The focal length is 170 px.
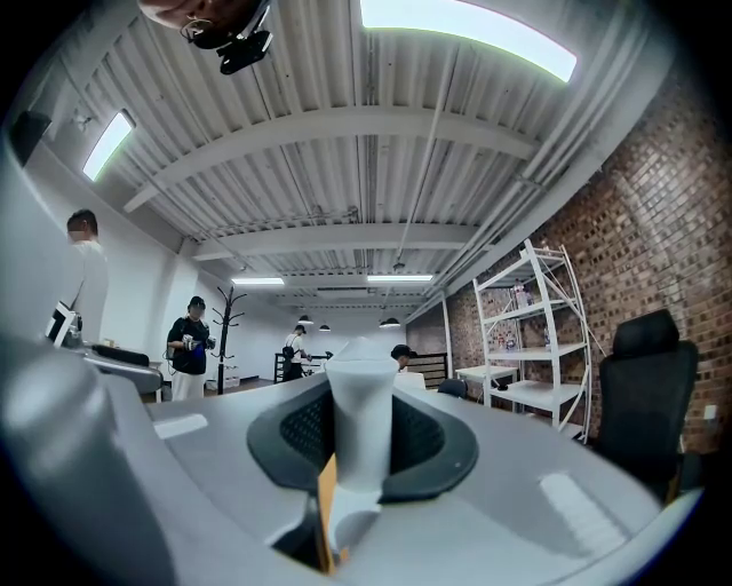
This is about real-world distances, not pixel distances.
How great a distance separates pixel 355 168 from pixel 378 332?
420.4 cm

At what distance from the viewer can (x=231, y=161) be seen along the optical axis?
1302mm

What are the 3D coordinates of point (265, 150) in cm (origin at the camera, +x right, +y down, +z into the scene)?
(-98.8, -137.2, 128.4)

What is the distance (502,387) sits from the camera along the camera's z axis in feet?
4.662

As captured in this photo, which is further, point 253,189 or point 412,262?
point 412,262

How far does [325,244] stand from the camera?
2378 mm

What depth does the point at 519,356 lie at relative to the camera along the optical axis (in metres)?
1.200

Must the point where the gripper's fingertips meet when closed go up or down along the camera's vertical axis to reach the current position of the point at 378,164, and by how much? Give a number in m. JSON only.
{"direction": "up", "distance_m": 1.341}

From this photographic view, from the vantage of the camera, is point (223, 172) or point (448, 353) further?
point (448, 353)

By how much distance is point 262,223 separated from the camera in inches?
91.22

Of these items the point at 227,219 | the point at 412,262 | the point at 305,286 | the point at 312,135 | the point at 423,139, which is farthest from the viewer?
the point at 305,286

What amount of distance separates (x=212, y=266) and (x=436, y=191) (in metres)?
4.481

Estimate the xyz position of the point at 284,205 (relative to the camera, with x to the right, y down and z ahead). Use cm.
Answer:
(-108.5, -111.2, 203.5)

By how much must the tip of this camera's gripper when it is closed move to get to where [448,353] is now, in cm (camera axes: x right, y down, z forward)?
(194.8, 144.8, 353.8)

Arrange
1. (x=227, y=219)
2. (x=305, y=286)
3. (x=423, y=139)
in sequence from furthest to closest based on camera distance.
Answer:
(x=305, y=286)
(x=227, y=219)
(x=423, y=139)

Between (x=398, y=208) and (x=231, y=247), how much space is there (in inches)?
107.84

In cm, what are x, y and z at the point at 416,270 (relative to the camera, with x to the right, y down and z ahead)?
(121.6, -43.2, 397.4)

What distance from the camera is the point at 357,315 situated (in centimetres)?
505.9

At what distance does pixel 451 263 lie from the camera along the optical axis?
2.755m

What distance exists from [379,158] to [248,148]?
1201mm

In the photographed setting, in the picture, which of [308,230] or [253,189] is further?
[308,230]

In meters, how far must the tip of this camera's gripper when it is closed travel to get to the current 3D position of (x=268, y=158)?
2.126

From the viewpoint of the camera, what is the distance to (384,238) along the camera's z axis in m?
2.344

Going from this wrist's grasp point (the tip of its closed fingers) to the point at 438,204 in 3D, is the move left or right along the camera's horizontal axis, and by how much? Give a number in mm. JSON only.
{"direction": "right", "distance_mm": 976}

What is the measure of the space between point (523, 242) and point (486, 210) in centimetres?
69.2

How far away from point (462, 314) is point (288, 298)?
4.706 metres

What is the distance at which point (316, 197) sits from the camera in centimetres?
195.4
